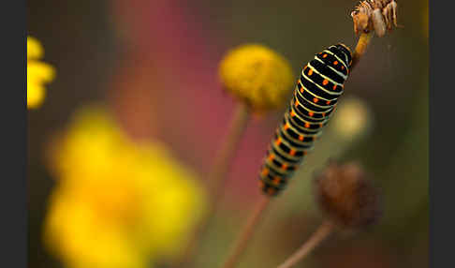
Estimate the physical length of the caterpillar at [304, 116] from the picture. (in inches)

Looks like 1.2 inches.

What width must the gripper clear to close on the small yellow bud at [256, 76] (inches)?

0.6 inches, roughly.

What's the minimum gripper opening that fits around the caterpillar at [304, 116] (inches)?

Around 0.3 inches across.

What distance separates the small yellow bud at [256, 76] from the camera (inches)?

It's about 6.5 inches away.

